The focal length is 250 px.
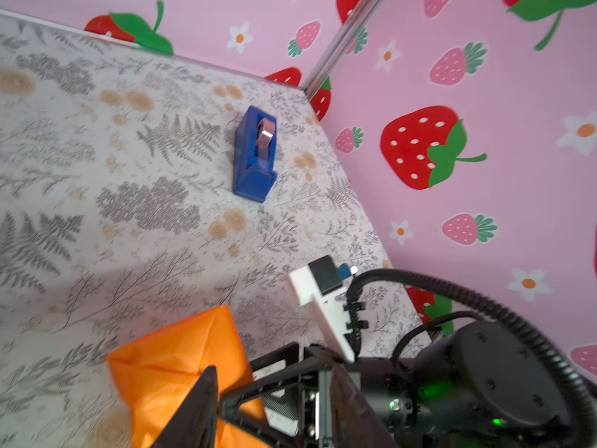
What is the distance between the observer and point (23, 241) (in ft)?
0.762

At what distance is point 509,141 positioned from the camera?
494 millimetres

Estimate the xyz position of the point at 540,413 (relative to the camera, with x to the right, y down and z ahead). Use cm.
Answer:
(13.4, 9.9, 14.8)

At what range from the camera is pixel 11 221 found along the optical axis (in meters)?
0.233

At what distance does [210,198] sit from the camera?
389 millimetres

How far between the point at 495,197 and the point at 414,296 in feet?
0.870

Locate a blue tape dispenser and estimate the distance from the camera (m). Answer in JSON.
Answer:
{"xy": [255, 156], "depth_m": 0.415}

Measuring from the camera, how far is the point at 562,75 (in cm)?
44.3

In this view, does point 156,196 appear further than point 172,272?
Yes

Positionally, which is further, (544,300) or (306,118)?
(306,118)

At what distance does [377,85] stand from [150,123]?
522mm

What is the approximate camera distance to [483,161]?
20.55 inches

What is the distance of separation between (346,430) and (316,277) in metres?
0.146

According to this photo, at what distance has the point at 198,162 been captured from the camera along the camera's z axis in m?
0.405

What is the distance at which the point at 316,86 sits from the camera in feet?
2.453

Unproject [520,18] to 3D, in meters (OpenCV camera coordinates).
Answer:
(0.367, -0.321, 0.465)

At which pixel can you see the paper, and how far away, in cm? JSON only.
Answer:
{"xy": [168, 360], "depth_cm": 16.0}

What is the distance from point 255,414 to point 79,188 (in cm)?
30.9

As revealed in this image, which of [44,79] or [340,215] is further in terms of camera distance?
[340,215]
